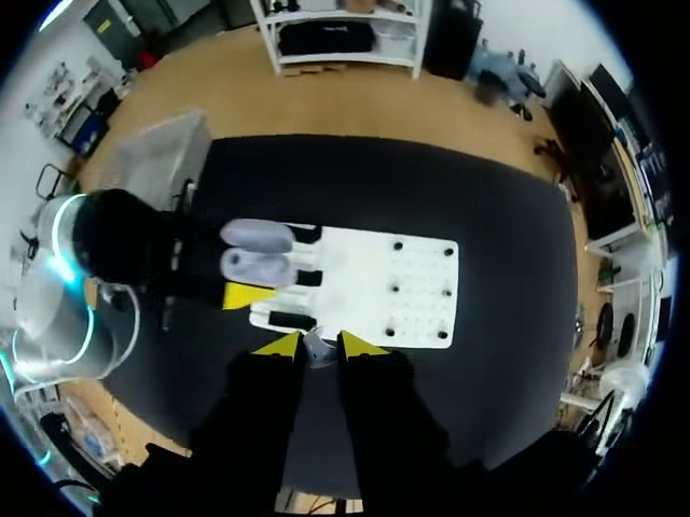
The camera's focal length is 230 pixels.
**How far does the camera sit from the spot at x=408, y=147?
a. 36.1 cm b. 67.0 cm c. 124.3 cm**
a

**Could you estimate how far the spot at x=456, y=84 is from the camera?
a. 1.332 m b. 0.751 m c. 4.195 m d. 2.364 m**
a

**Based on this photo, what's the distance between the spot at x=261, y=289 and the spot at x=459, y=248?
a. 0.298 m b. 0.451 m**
a

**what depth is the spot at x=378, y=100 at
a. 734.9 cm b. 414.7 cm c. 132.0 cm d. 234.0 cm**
c

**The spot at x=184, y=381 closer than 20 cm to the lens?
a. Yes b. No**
b

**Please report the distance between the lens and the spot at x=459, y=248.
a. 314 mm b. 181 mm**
a

